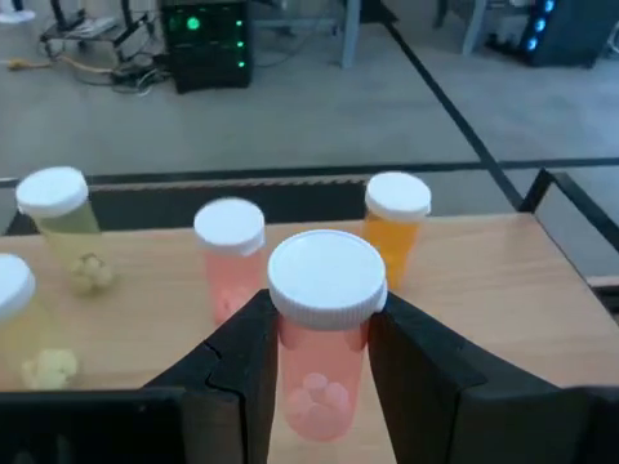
Input: Who is nearer to the camera, the spot at pixel column 164, row 208 or the spot at pixel column 550, row 48?
Output: The spot at pixel column 164, row 208 is closer to the camera.
Input: Compute the depth of the spot at pixel column 266, row 57 in camera coordinates. Report lengths in m.
Output: The spot at pixel column 266, row 57 sits about 2.75 metres away.
Input: From where the camera is, is the spot at pixel column 49, row 186 the more distant one compared to the spot at pixel column 117, row 92? (yes/no)
Output: no
